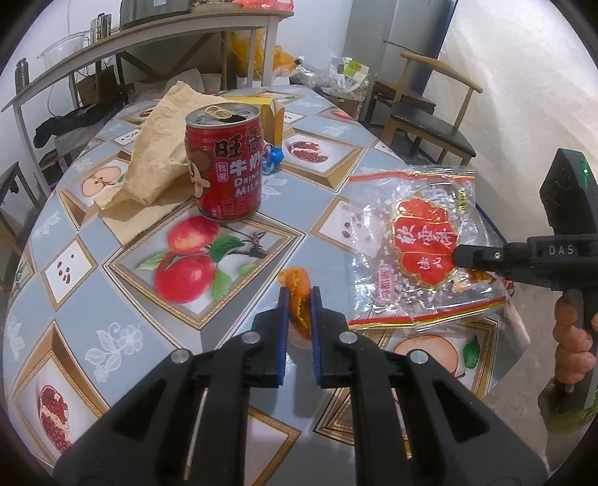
3D distance between pixel (360, 336) and pixel (262, 310) (centimeters): 9
3D distance between pixel (492, 272) and pixel (338, 194) (centimeters): 18
3D distance between pixel (464, 303) and pixel (146, 218) (centimeters): 29
pixel (360, 336) z-depth (centimeters): 8
